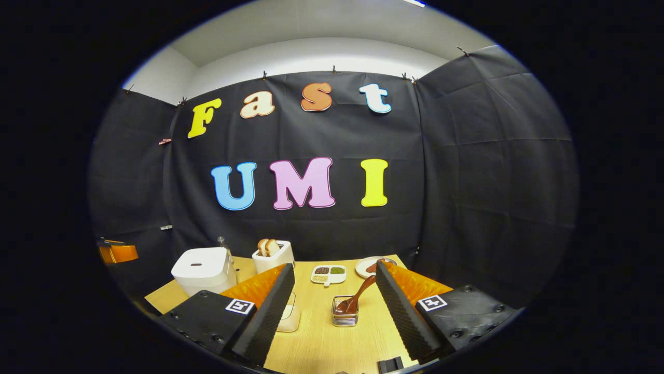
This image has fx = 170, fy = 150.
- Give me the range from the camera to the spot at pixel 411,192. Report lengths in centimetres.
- Approximately 101.0 centimetres.
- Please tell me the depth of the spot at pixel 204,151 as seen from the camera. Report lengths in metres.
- Maybe 0.805 metres.
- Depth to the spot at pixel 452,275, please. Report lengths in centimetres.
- Around 65.6 centimetres.
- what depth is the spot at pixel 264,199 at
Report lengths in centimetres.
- Estimated at 89.9 centimetres.
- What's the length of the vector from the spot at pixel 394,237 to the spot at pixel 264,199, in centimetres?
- Close to 86.1 centimetres.
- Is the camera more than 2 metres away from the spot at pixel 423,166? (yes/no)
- no
